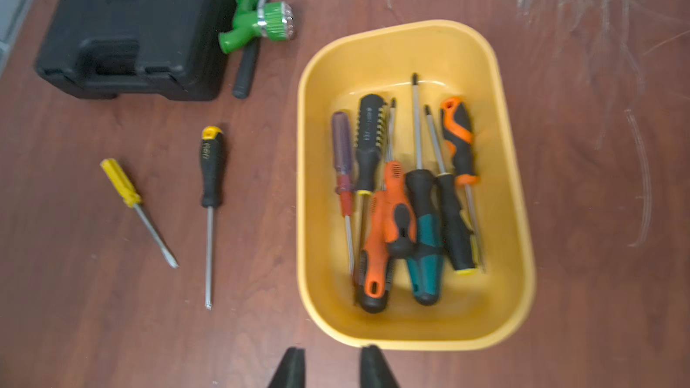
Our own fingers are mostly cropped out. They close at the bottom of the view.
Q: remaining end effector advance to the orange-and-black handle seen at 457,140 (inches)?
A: I'd say 7.8 inches.
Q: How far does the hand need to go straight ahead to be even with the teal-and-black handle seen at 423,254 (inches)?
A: 5.3 inches ahead.
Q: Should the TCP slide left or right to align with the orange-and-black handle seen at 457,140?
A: I'd say right.
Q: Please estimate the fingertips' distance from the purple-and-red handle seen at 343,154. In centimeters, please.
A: My estimate: 21.6 centimeters.
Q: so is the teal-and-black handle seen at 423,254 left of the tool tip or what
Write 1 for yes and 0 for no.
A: 0
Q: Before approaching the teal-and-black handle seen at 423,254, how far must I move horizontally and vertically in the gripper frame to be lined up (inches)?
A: Move the gripper 2.8 inches to the right and 2.2 inches down.
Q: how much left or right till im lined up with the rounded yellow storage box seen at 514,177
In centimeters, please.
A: 12.7 centimeters to the right or so.
